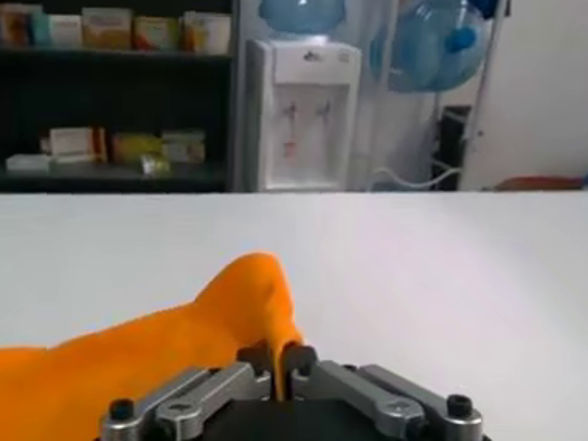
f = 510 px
Query: What's the range from the camera to the spot at pixel (79,115) (m)? Leave out the unit.
Result: 1.745
Query: From the camera, how far is the fabric located at (61,376) (m)? Leave out the unit.
Result: 0.278
Query: How far is the fabric located at (61,376) to the spot at pixel (334,347) (m)? Leave out the unit.
Result: 0.193
Query: For this image, determine the depth of the spot at pixel (165,25). Report lengths in m. Leave out the unit.
Result: 1.629
Query: Next, the distance between the spot at pixel (79,115) and the spot at pixel (469,253). Report lengths in m. Leave out the unit.
Result: 1.578
Query: Report the depth difference of the spot at pixel (469,253) with respect to the spot at pixel (334,347). Report lengths in m. Leave out the unit.
Result: 0.158
Query: the depth at the spot at pixel (509,420) (m)? Leave out the unit.
Result: 0.330
Query: Can you tell how far the spot at pixel (143,25) is from the camera (m)? Leave out the unit.
Result: 1.619
